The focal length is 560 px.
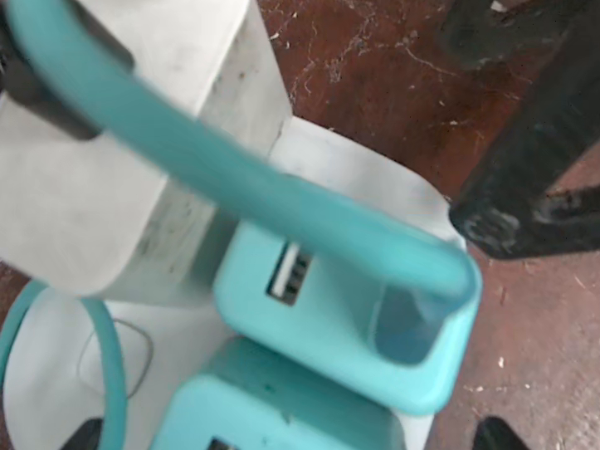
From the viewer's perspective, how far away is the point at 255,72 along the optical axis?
0.338 feet

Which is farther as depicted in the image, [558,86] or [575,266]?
[575,266]

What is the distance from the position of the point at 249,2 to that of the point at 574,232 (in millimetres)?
67

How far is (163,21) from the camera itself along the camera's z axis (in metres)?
0.088

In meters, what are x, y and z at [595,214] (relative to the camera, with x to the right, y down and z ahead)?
(0.050, -0.002, 0.095)

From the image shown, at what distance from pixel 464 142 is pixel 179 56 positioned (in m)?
0.110

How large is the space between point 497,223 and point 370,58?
0.298 ft

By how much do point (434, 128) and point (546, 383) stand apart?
7.4 cm

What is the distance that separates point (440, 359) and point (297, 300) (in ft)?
0.077

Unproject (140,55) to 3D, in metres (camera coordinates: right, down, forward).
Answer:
(-0.026, -0.026, 0.088)

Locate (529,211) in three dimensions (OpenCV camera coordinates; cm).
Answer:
(4.0, -0.3, 9.7)

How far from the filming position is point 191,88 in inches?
3.40

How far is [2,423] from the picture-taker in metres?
0.168

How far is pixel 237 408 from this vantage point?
8.9 centimetres

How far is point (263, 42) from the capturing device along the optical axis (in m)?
0.101

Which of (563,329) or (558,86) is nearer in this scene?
(558,86)

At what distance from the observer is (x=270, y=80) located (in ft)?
0.375

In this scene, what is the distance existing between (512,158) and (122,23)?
6.7 cm

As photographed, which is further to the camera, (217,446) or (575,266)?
(575,266)

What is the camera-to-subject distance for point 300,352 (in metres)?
0.092

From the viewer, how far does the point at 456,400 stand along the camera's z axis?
6.40 inches
